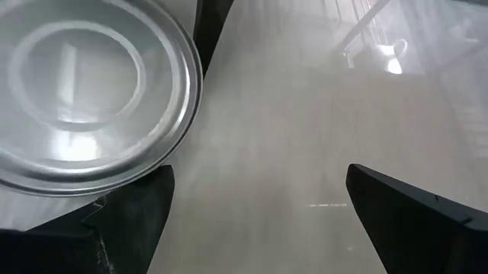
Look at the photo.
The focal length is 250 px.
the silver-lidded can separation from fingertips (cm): 9.3
